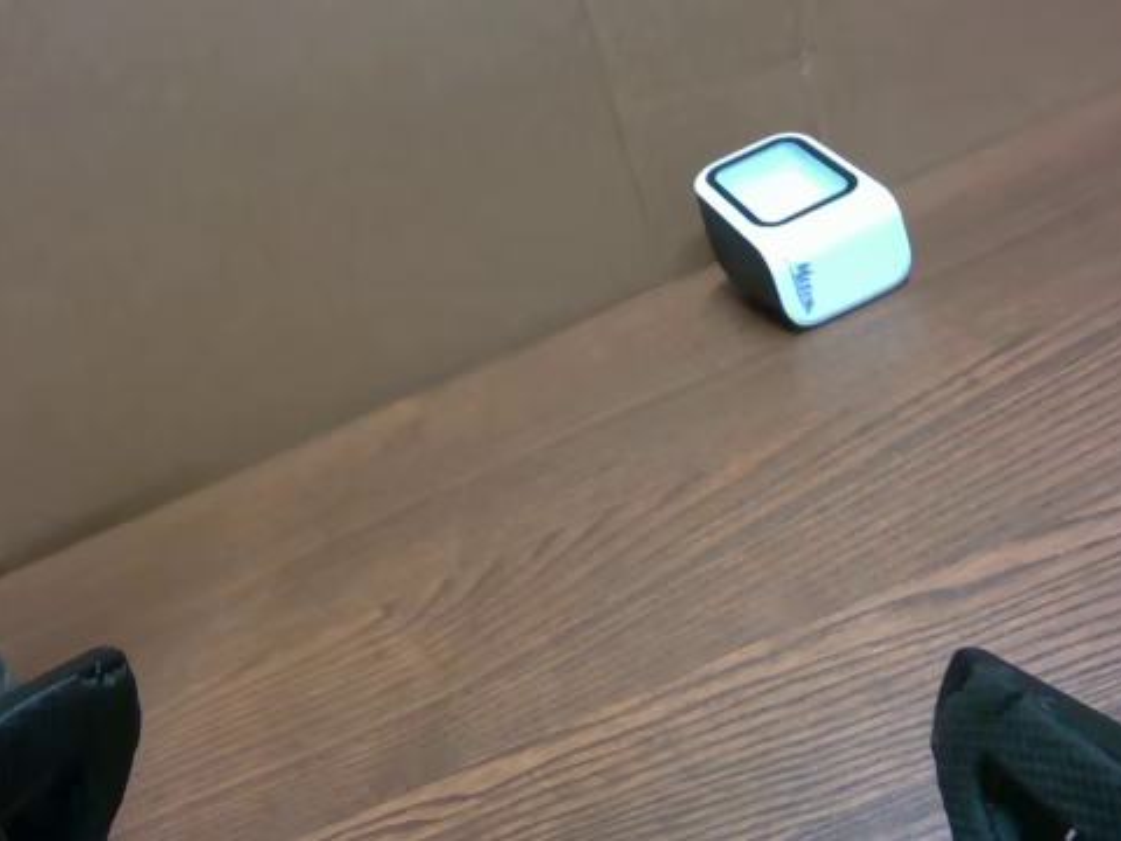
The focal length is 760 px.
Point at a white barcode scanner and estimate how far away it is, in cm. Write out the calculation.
Pixel: (806, 232)
Opposite edges: (722, 264), (887, 187)
Apparent size = √((887 − 722)² + (264 − 187)²) = 182 px
Physical size ≈ 11.2 cm
Distance from the camera = focal length × physical size / apparent size = 760 × 11.2 / 182 = 46.8 cm
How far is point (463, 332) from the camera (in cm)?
63.7
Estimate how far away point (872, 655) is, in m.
0.274
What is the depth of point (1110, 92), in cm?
59.9
